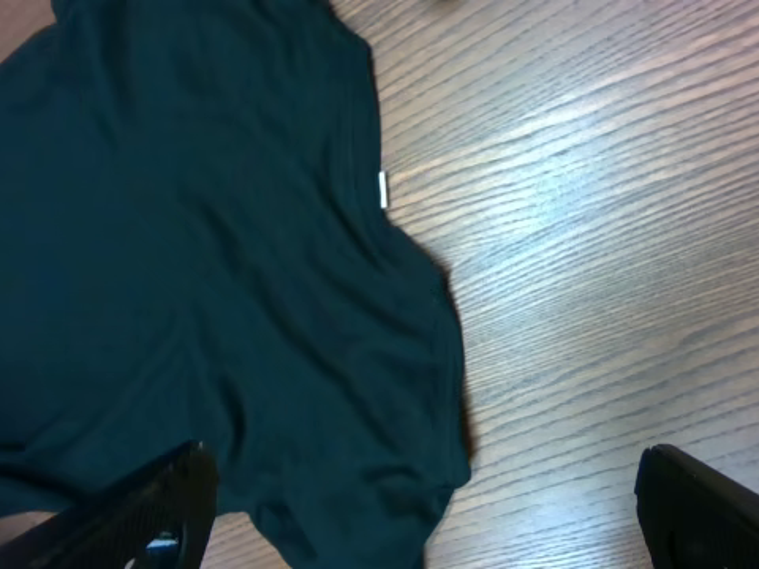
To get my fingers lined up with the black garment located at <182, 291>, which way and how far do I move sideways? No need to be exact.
It's 206 millimeters left.
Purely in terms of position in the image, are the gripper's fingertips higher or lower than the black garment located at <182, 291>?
The gripper's fingertips are lower in the image.
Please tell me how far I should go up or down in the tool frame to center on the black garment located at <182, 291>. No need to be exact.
The gripper should go 114 millimeters down.
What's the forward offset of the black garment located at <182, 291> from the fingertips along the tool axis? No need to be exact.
314 millimeters or so.
